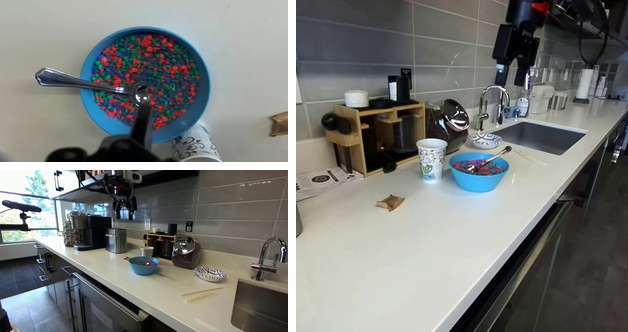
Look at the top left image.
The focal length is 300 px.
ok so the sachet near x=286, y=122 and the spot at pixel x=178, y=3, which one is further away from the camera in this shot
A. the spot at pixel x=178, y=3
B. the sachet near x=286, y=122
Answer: B. the sachet near x=286, y=122
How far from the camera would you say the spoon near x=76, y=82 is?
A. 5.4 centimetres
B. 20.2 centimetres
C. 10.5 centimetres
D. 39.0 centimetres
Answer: D. 39.0 centimetres
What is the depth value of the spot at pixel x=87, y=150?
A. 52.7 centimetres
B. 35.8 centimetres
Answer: A. 52.7 centimetres
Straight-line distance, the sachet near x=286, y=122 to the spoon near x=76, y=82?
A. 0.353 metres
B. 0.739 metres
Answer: A. 0.353 metres
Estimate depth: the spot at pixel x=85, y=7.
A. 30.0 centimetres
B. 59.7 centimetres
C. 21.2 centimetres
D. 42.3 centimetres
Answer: D. 42.3 centimetres
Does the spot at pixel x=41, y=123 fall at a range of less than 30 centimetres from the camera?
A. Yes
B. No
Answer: B. No
